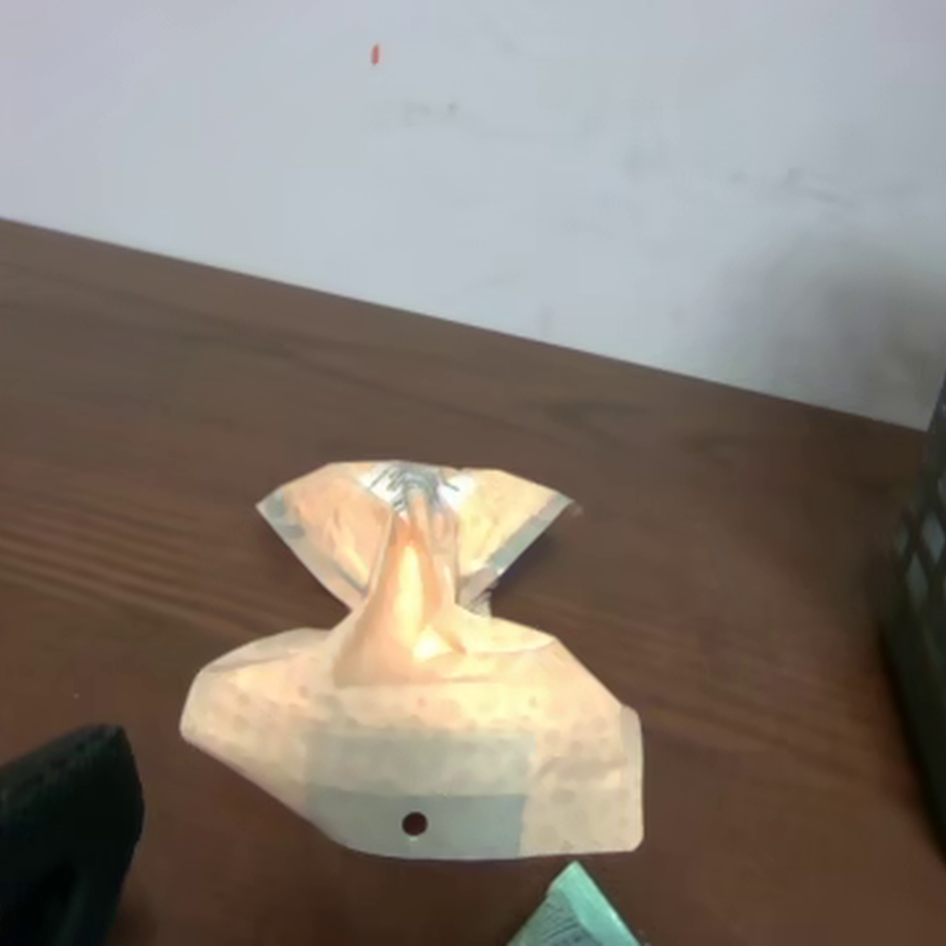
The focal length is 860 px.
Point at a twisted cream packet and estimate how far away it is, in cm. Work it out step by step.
Location: (416, 721)
Endpoints: (211, 662), (579, 662)
Span in pixels = 579 - 211 = 368 px
Real span ≈ 11.9 cm
Depth = focal length * real span / span in pixels = 860 * 11.9 / 368 = 27.8 cm
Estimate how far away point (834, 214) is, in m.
0.547
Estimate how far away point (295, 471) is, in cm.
42.5
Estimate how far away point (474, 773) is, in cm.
26.2
